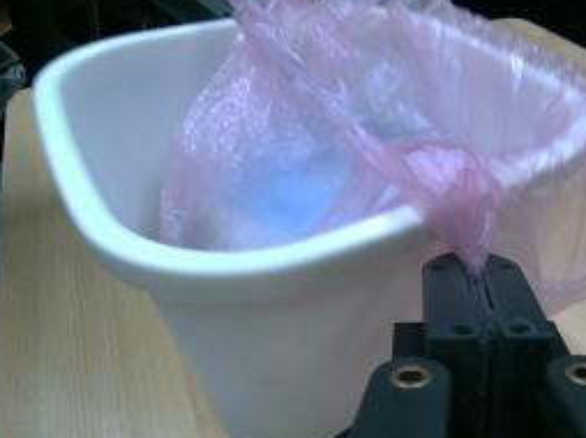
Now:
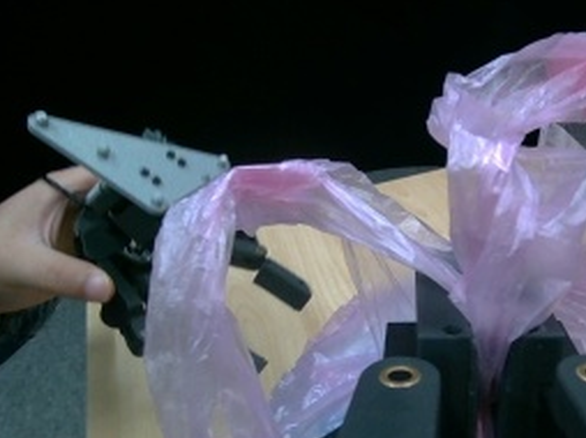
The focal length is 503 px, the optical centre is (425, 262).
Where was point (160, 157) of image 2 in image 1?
out of view
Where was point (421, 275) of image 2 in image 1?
moved
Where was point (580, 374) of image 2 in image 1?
on the gripper
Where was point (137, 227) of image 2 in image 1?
out of view
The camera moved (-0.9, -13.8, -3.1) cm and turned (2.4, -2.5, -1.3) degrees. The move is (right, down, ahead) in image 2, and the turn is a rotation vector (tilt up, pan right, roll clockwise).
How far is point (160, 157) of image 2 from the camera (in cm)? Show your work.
Same point in image 1: out of view, so can't triangulate
Estimated depth ≈ 27.5 cm
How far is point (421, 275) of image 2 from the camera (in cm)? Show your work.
Same point in image 1: it moved, so can't triangulate
Estimated depth ≈ 9.9 cm
